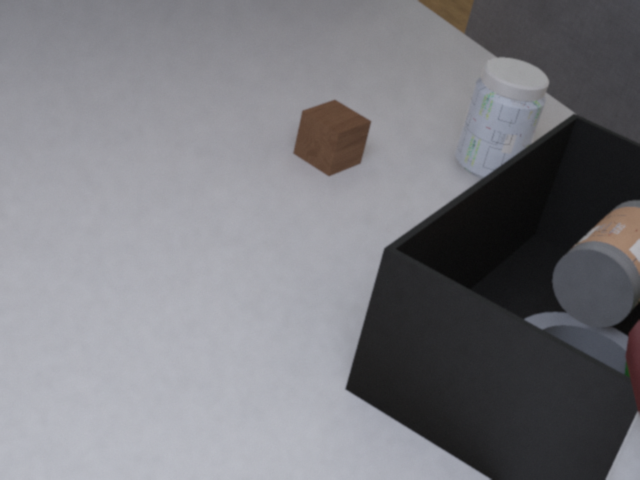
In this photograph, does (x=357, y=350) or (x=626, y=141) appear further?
(x=626, y=141)

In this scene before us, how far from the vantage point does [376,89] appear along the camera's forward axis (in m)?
1.199

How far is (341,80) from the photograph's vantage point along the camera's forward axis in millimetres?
1200

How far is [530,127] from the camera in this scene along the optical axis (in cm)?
105.6

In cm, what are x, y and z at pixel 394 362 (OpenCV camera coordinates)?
(4.9, 8.1, 76.5)

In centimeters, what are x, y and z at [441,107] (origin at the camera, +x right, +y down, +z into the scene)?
(12.5, -13.6, 119.4)

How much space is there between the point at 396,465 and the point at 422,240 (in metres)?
0.148

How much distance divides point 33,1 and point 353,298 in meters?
0.543

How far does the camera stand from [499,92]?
1.036 metres

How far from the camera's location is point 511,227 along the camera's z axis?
37.03 inches

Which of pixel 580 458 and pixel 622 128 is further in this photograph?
pixel 622 128

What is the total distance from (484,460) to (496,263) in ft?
0.787

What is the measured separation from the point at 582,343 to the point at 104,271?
0.352 m

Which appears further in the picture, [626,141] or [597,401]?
[626,141]

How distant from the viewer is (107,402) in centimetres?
74.4

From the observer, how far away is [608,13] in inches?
57.84

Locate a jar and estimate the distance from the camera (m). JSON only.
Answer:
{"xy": [501, 115], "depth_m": 1.043}

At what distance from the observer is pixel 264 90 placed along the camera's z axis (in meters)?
1.147
